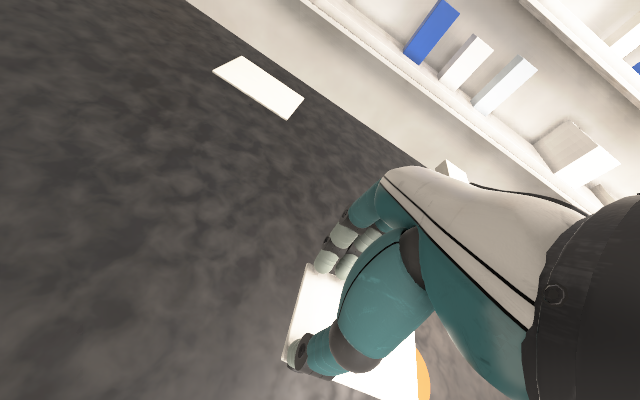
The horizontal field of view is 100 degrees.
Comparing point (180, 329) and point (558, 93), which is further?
point (558, 93)

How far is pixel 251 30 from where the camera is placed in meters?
1.437

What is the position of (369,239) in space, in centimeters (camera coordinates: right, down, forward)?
(3.5, 2.8, 18.9)

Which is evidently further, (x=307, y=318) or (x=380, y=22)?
(x=380, y=22)

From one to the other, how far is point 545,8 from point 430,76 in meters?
0.395

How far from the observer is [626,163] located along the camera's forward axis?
1411 millimetres

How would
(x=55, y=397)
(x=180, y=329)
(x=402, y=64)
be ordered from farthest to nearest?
(x=402, y=64)
(x=180, y=329)
(x=55, y=397)

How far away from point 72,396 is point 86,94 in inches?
19.34

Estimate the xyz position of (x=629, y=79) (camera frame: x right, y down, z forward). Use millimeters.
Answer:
(1103, -429, 965)

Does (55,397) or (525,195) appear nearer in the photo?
(525,195)

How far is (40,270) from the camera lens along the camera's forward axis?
12.73 inches

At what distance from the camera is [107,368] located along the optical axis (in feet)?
0.991

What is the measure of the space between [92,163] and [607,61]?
1.525 metres

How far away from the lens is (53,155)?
0.409 metres

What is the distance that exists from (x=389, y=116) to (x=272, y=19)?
796 millimetres

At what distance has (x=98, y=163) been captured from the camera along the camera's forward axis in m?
0.436

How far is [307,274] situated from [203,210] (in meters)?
0.353

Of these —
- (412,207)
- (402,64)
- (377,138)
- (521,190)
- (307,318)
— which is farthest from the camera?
(521,190)

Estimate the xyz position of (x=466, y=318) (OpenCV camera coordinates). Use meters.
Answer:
(0.033, 0.026, 0.061)

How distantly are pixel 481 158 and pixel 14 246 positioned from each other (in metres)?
1.832

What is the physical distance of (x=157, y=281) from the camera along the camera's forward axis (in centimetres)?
37.8

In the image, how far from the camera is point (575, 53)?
46.68 inches

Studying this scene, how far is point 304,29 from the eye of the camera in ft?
4.512
